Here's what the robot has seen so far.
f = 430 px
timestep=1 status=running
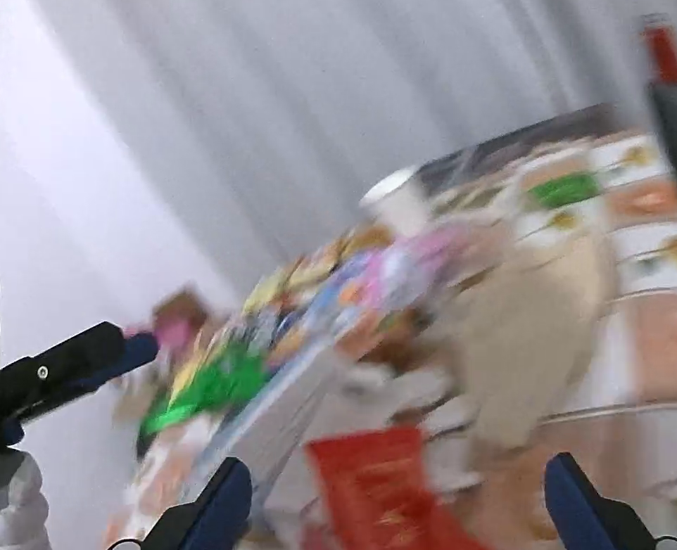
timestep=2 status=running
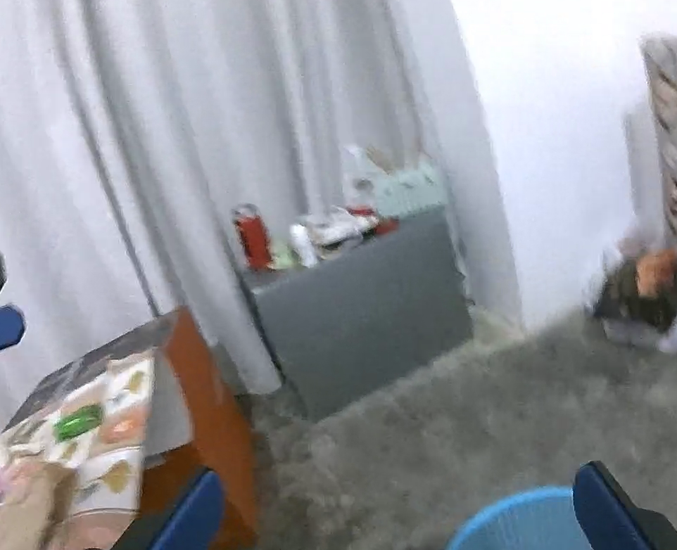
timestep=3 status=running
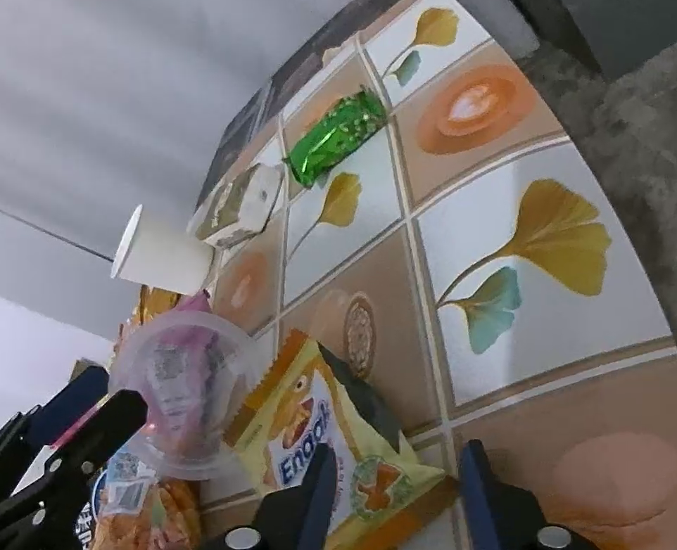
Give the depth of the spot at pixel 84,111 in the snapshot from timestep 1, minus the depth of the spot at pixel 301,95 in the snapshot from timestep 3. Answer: 0.800m
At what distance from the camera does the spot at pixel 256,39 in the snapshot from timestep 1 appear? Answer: About 1.199m
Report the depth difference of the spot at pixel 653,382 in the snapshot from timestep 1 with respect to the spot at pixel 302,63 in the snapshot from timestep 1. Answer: About -1.008m
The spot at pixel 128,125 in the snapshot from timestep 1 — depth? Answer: About 1.293m
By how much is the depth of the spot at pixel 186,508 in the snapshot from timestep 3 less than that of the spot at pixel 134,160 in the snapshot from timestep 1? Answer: 1.072m
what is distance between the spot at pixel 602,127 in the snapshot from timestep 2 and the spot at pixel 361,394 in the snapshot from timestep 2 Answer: About 1.121m
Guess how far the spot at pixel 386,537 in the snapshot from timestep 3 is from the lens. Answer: About 0.116m
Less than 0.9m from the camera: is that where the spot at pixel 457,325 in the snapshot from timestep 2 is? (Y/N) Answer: N
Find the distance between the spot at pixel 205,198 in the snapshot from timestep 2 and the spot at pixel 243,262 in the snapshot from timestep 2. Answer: About 0.233m
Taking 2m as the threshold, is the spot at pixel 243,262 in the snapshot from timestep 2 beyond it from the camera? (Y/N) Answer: N
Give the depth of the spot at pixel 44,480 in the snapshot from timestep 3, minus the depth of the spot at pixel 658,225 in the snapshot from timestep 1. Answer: -0.184m
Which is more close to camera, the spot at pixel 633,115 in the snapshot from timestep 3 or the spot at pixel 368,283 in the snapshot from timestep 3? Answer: The spot at pixel 368,283 in the snapshot from timestep 3
